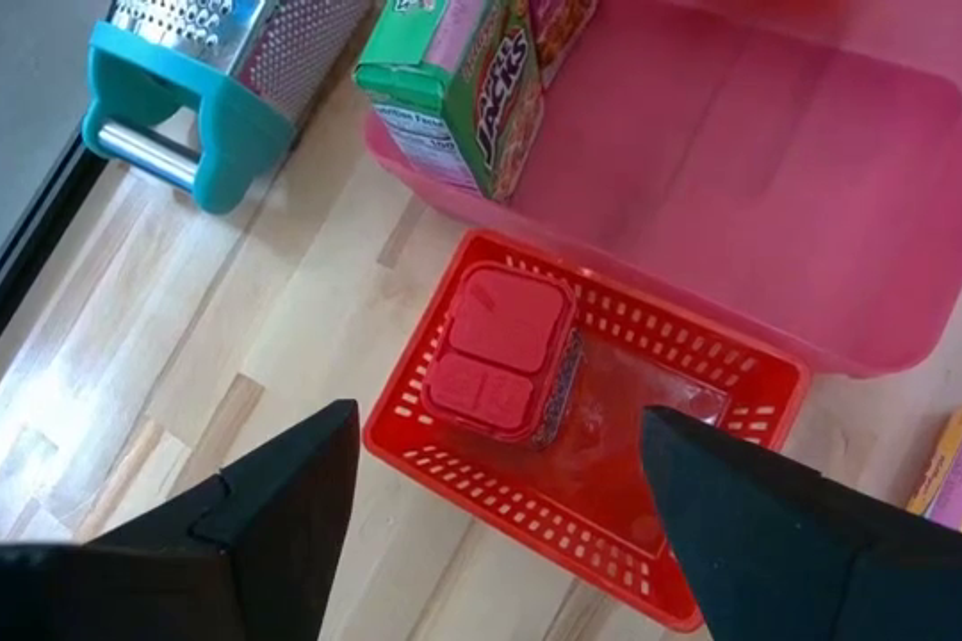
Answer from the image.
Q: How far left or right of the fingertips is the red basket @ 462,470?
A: left 4 mm
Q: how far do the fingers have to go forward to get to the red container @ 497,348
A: 108 mm
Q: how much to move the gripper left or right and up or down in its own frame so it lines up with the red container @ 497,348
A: right 8 mm; down 28 mm
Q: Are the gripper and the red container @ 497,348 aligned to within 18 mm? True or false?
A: false
